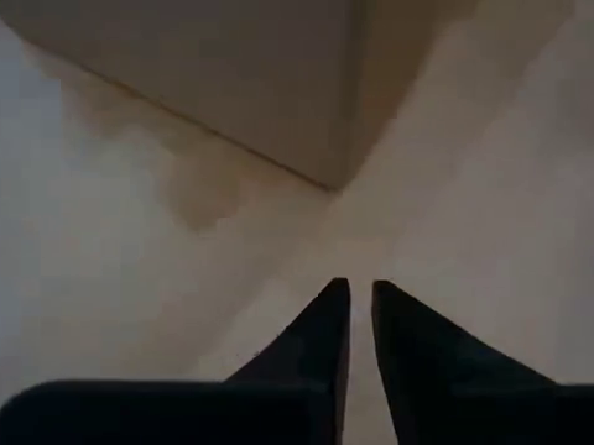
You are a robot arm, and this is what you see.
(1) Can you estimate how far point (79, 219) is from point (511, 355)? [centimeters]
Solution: approx. 23.1 centimeters
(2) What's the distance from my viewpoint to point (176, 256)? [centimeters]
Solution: approx. 21.1 centimeters
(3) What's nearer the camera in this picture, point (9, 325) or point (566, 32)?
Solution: point (9, 325)
